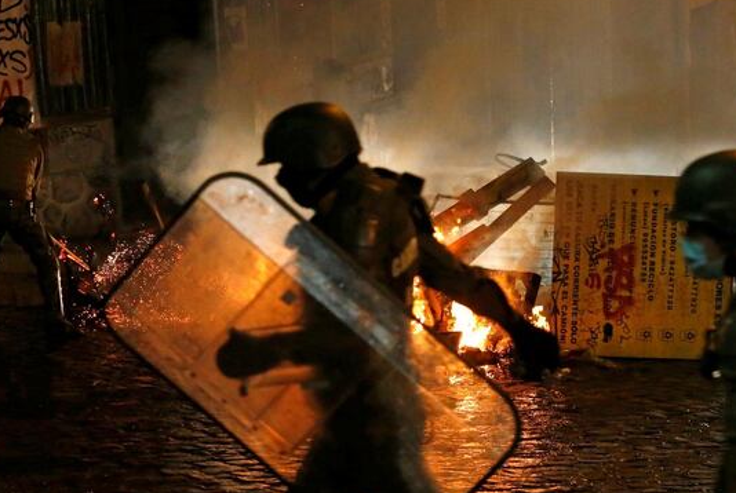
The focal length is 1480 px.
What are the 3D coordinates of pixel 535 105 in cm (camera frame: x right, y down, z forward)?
(250, -211, 2220)

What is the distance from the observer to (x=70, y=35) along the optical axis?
1581cm

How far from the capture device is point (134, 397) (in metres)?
9.00

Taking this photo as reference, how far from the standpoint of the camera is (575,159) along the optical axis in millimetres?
20414

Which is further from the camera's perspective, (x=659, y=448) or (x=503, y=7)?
(x=503, y=7)

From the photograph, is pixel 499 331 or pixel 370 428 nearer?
pixel 370 428

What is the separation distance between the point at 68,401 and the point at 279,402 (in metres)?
5.07

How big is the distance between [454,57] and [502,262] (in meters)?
9.88

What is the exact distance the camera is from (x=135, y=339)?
4.12 meters

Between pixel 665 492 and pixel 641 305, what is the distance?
127 inches

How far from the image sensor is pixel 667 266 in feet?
32.0

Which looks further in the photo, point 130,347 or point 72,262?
point 72,262

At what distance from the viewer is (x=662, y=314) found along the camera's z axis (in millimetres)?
9888

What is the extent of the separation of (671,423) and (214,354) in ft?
15.4

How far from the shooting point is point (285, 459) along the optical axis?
13.6 feet

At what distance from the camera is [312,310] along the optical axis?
398cm

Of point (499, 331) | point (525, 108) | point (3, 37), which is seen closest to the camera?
point (499, 331)

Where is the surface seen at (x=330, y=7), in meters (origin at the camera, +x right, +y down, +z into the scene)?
(-0.49, -3.06, 19.05)

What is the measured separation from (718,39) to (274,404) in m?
19.9

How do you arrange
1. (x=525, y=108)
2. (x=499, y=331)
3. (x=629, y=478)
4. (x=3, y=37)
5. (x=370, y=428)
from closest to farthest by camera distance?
(x=370, y=428), (x=629, y=478), (x=499, y=331), (x=3, y=37), (x=525, y=108)

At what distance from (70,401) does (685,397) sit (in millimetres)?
3692

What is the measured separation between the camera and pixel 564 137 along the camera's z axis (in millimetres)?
22269

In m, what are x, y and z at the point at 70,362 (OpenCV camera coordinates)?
(-2.02, 0.79, 10.05)
